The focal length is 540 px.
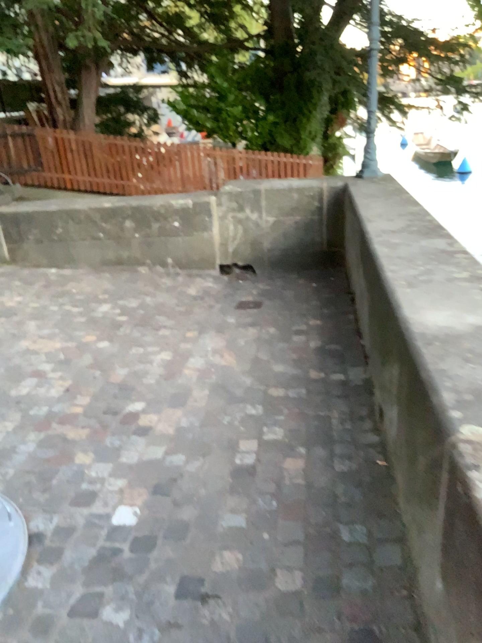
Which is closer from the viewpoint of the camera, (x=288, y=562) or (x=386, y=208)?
(x=288, y=562)

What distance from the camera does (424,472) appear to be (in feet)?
5.49

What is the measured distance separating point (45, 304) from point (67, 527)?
268cm

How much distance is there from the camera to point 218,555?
71.7 inches

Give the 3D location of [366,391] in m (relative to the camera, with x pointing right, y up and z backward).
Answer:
(0.67, -0.41, -2.85)

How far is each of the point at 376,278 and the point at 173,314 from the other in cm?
206

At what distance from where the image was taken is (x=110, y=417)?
275 cm

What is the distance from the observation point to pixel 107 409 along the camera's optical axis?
2822mm

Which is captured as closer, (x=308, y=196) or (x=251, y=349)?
(x=251, y=349)

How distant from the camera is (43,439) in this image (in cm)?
257

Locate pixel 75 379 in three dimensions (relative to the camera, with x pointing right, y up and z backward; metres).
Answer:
(-0.96, -0.38, -3.16)

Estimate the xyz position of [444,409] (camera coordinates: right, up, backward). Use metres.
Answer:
(0.50, -0.23, -1.32)

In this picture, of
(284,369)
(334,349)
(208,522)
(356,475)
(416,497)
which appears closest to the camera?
(416,497)

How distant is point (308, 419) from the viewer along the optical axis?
261 cm

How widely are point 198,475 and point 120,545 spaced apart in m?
0.46

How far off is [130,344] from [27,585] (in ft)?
6.45

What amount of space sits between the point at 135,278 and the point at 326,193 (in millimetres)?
1920

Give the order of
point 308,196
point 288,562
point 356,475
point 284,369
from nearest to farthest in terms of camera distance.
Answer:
point 288,562, point 356,475, point 284,369, point 308,196

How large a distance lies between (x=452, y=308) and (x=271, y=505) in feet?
3.23

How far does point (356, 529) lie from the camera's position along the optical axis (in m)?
1.89

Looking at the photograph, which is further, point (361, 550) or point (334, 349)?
point (334, 349)

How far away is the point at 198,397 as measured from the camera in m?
2.90

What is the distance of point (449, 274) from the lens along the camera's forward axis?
2289mm
